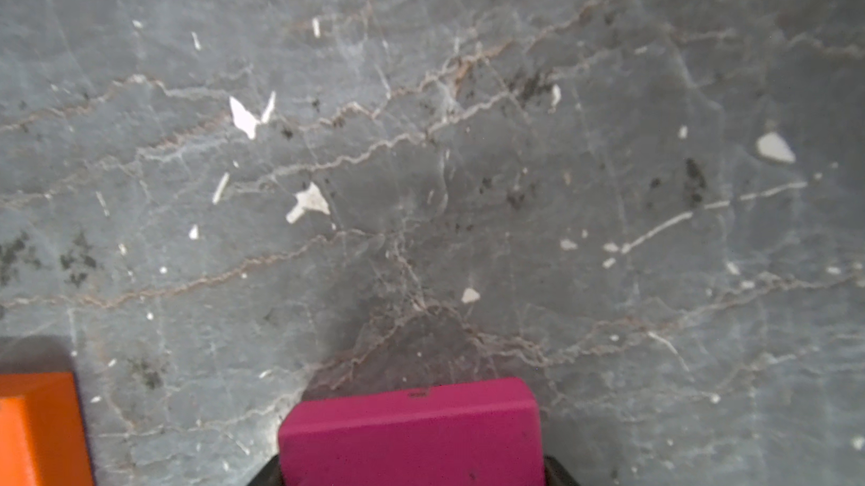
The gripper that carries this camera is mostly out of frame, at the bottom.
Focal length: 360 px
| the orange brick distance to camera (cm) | 8.7 |
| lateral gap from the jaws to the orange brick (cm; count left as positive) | 10.1 |
